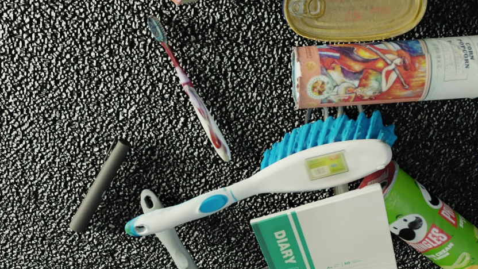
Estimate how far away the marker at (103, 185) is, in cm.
63.8
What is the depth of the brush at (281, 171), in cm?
60.1
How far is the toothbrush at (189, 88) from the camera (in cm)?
60.4
